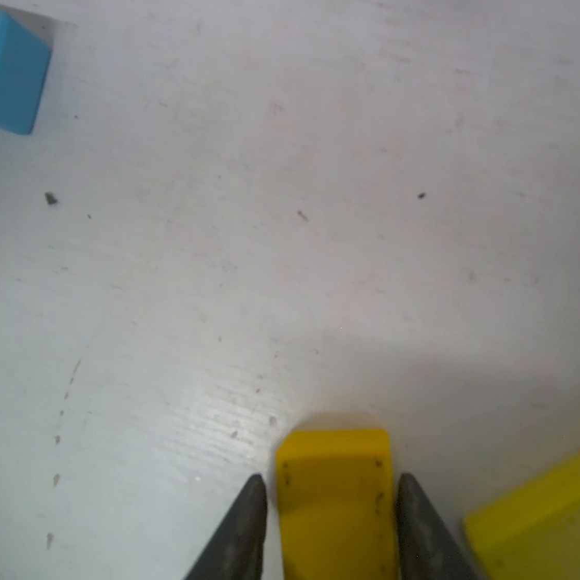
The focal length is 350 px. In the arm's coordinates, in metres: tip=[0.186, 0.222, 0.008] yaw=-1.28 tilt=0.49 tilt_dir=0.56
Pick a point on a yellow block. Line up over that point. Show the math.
Yellow block: pixel (335, 524)
Where the gripper would land: (325, 494)
Gap right in the image ~ 0.003 m
Gap up in the image ~ 0.001 m
Image right, in the arm's axes = (cos(yaw), sin(yaw)) = (cos(-1.28), sin(-1.28)) = (0.287, -0.958)
Image up, in the arm's axes = (-sin(yaw), cos(yaw)) = (0.958, 0.287)
Move = gap right * image right + gap up * image up = 0.003 * (0.287, -0.958) + 0.001 * (0.958, 0.287) = (0.002, -0.003) m
Target = tip + move = (0.186, 0.222) + (0.002, -0.003) = (0.188, 0.219) m
Length of the move = sqrt(0.002**2 + (-0.003)**2) = 0.004 m
Lined up already (within 0.02 m)? 0.004 < 0.02, so yes
